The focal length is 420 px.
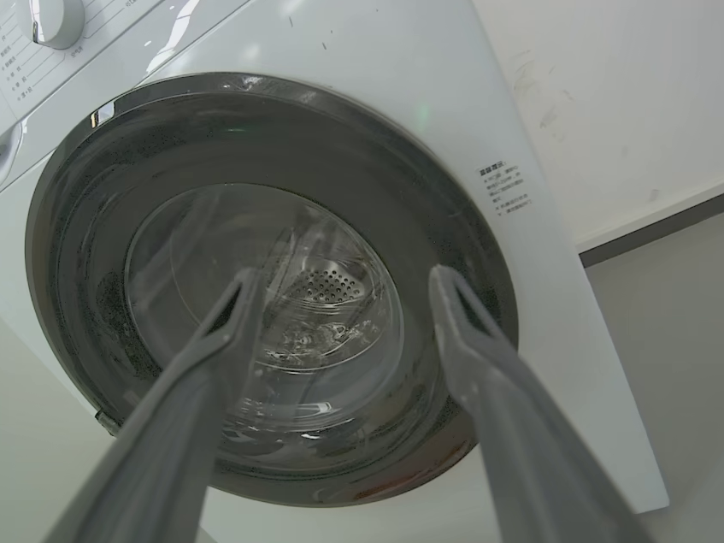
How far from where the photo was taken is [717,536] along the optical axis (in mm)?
493

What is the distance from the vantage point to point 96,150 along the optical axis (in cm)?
35.7

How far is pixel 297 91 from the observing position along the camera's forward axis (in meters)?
0.31

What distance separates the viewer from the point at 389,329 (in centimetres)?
44.2

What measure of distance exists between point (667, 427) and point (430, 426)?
41.6 centimetres

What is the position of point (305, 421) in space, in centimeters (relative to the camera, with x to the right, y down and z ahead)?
(-6.9, 18.0, 51.4)

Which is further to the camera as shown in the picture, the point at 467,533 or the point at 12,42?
the point at 467,533

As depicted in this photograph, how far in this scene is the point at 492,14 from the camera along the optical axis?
801 millimetres

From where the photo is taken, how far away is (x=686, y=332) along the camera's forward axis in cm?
73.7

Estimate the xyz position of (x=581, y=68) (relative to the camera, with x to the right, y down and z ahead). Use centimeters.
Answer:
(43.4, -40.3, 83.5)

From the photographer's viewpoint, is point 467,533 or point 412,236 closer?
point 412,236

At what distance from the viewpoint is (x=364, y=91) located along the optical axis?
334 mm

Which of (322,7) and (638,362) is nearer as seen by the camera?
(322,7)

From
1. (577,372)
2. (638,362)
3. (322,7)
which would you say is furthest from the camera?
(638,362)

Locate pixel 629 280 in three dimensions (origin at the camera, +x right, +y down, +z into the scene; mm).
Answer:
(563, 19, 913)

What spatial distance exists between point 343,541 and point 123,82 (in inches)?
25.50

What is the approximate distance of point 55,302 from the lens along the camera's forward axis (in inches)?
17.01

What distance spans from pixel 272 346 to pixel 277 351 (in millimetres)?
10

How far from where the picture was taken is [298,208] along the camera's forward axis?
404mm

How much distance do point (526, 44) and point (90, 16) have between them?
77.0 centimetres

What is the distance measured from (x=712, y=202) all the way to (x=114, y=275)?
114.1cm

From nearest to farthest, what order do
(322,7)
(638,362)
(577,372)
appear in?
(322,7) → (577,372) → (638,362)

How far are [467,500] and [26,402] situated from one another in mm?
1221
